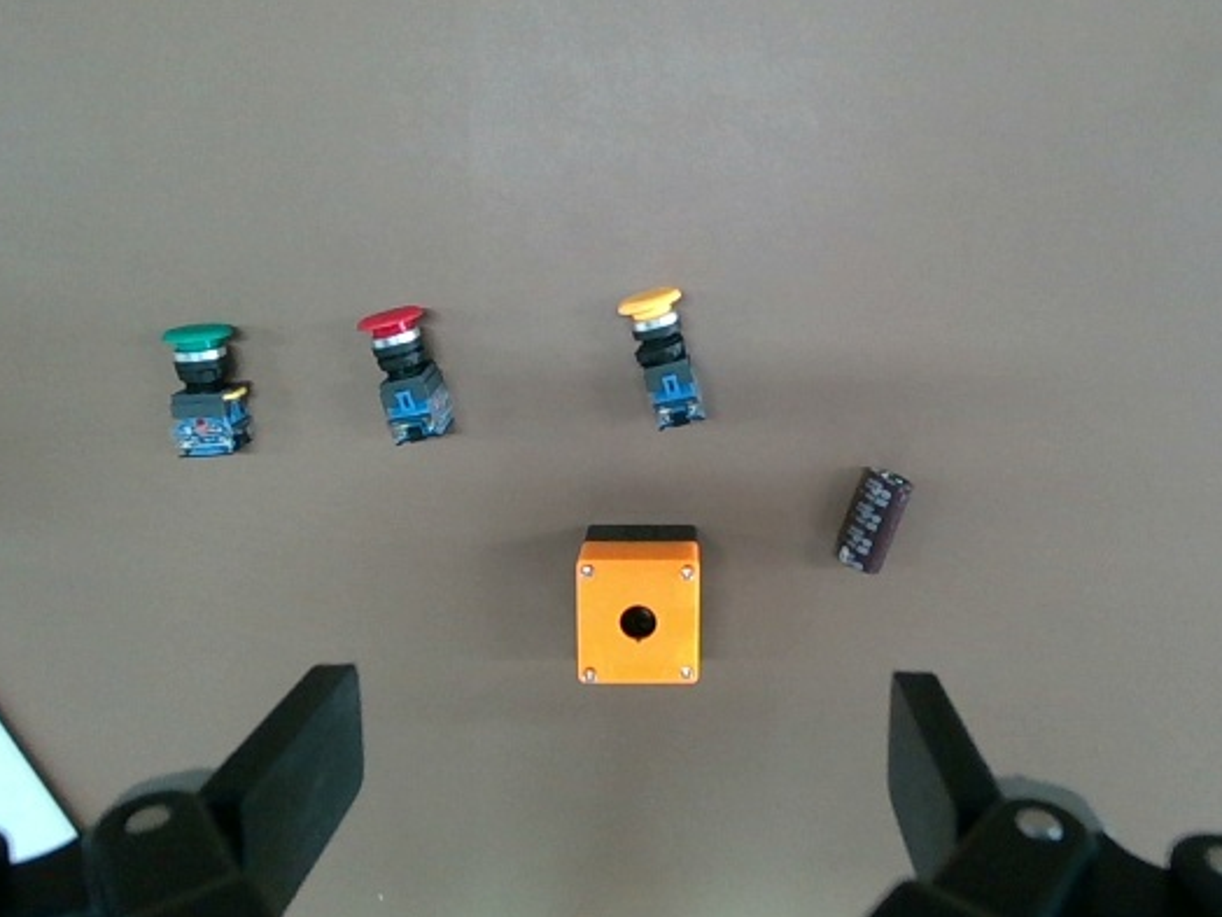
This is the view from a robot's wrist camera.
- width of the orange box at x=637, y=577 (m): 0.072
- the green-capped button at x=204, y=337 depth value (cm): 53.9
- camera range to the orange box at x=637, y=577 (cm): 53.0
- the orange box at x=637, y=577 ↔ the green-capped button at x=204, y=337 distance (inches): 11.7
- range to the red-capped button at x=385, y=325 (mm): 529
